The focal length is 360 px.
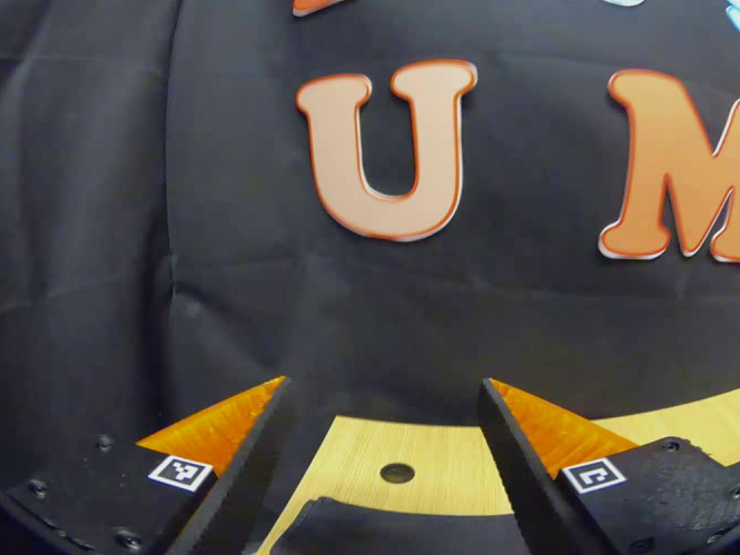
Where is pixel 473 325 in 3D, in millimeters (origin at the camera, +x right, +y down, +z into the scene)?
(171, 94, 573)

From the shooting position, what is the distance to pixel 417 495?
0.46 m

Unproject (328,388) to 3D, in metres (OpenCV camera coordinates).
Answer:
(-0.088, 0.268, 0.717)

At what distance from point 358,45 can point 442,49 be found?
0.15 metres

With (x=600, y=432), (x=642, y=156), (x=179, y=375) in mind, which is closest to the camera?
(x=600, y=432)

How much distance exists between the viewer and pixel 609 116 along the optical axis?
39.7 centimetres

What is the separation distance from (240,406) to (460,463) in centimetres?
54.9

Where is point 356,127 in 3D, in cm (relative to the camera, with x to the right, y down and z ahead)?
(-2.5, -28.8, 55.4)

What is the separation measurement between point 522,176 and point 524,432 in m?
0.47

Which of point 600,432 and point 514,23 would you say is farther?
point 514,23

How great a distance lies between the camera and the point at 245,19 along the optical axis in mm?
540

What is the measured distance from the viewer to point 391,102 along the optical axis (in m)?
0.52

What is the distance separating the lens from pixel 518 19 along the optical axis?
1.298 ft

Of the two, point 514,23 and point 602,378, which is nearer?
point 514,23

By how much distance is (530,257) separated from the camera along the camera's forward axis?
509 millimetres

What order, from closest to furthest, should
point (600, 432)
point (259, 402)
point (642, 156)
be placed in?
point (600, 432) < point (259, 402) < point (642, 156)

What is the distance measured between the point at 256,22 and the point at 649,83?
771 mm

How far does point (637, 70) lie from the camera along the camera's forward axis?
1.146ft

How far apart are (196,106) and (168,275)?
1.360ft

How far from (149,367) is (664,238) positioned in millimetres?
990

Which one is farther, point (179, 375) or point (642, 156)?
point (179, 375)

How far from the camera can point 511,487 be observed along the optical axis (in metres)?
0.09

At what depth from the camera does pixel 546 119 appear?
43.6 centimetres
